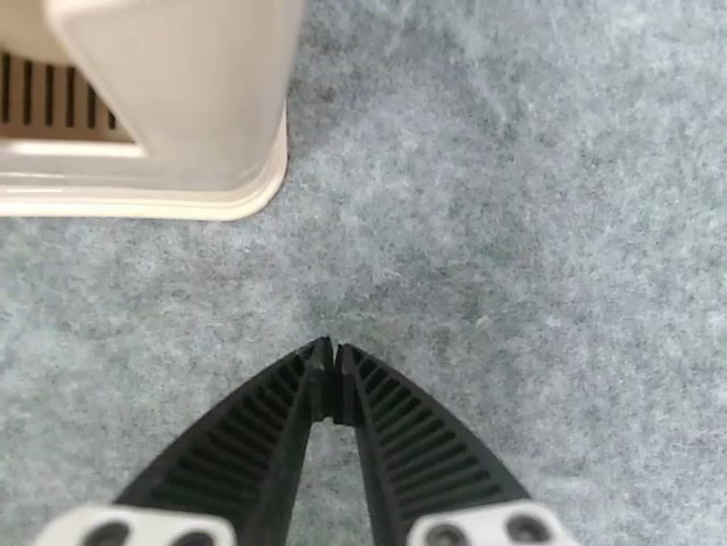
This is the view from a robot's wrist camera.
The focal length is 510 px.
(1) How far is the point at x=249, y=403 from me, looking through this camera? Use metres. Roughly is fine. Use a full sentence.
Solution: The range from the camera to the point at x=249, y=403 is 0.10 metres.
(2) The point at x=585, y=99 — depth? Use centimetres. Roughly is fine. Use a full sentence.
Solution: Seen from the camera, the point at x=585, y=99 lies at a depth of 17 centimetres.
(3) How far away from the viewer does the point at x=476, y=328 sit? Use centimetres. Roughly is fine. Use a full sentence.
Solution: The point at x=476, y=328 has a depth from the camera of 15 centimetres.
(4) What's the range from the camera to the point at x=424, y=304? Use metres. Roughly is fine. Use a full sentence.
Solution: The point at x=424, y=304 is at a depth of 0.15 metres.
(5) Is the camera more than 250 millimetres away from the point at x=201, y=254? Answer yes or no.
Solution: no
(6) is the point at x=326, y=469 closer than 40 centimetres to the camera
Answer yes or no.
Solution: yes
